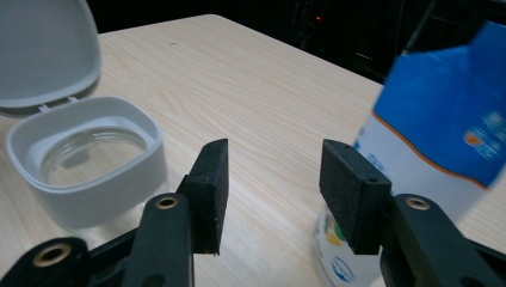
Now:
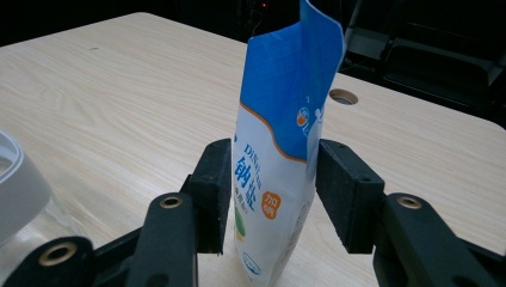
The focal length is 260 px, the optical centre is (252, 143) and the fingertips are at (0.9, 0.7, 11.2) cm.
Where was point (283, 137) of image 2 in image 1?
[438, 153]
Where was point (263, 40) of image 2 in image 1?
[417, 58]
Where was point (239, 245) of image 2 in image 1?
[329, 250]
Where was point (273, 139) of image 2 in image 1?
[416, 155]
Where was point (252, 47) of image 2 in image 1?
[402, 65]
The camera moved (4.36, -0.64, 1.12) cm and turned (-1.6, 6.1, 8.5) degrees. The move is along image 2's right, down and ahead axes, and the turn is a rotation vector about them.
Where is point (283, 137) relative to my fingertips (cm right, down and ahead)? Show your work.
Same point in image 1: (438, 153)
Lens distortion: small
Without the rotation = (438, 153) rotated by (1.6, -6.1, -8.5) degrees = (398, 121)
Parallax in x = 398 − 283 = 115 px
Pixels from centre = 398 − 252 = 146 px
Depth = (focal length × move right − pixels from centre × move ahead) / parallax = (260 × 4.36 − 146 × 1.12) / 115 = (1133.6 − 163.52) / 115 = 970.08 / 115 = 8.4 cm
Right of the camera = (x − centre x) × depth / focal length = (283 − 252) × 8.4 / 260 = 1.0 cm
Down from the camera = (y − centre y) × depth / focal length = (137 − 143) × 8.4 / 260 = -0.2 cm
Offset = (right, down, depth) − fingertips = (1.0, -0.2, 8.4) − (0.9, 0.7, 11.2) = (0.1, -0.9, -2.8) cm
Between the fingers? maybe
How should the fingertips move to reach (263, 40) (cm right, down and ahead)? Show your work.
Same point in image 1: (417, 58)
Lens distortion: small
Without the rotation = (417, 58) rotated by (1.6, -6.1, -8.5) degrees = (368, 34)
Parallax in x = 368 − 263 = 105 px
Pixels from centre = 368 − 252 = 116 px
Depth = (focal length × move right − pixels from centre × move ahead) / parallax = (260 × 4.36 − 116 × 1.12) / 105 = (1133.6 − 129.92) / 105 = 1003.68 / 105 = 9.6 cm
Right of the camera = (x − centre x) × depth / focal length = (263 − 252) × 9.6 / 260 = 0.4 cm
Down from the camera = (y − centre y) × depth / focal length = (40 − 143) × 9.6 / 260 = -3.8 cm
Offset = (right, down, depth) − fingertips = (0.4, -3.8, 9.6) − (0.9, 0.7, 11.2) = (-0.5, -4.5, -1.6) cm
Between the fingers? no
